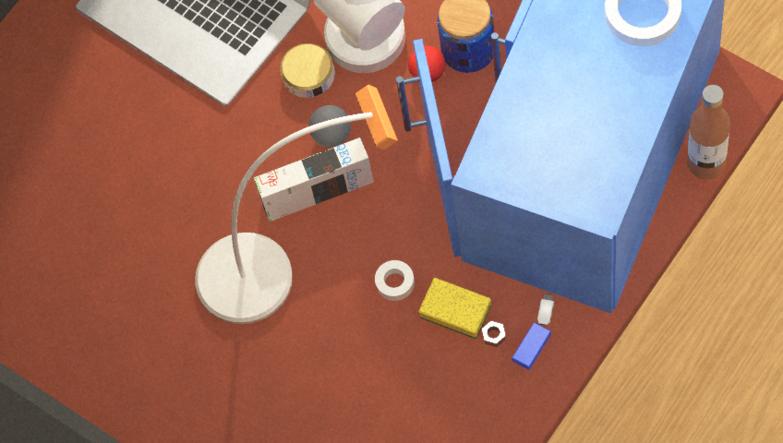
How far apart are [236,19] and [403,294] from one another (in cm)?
56.3

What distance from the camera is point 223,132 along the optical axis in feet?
12.021

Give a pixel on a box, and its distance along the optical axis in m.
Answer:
(314, 179), 3.521 m

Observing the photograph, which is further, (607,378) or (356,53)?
(607,378)

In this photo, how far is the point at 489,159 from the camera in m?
3.295

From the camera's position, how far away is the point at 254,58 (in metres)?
3.701

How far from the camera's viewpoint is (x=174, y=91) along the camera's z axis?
12.145 feet

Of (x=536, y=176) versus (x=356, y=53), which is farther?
(x=356, y=53)

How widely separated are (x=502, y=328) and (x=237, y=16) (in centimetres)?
70.2

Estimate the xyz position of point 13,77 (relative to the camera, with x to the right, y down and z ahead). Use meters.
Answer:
(-0.616, -0.235, 3.738)

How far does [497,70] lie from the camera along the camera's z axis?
11.589 feet

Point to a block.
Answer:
[531,346]

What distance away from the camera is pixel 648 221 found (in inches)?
138.45

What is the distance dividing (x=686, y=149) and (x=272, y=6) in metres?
0.712

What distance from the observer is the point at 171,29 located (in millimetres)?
3736

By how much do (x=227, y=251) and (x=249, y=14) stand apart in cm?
42.3

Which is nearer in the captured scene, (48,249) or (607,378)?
(48,249)

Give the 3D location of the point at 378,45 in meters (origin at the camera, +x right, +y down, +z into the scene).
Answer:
(-0.021, -0.279, 3.632)

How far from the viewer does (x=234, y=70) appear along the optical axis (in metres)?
3.695
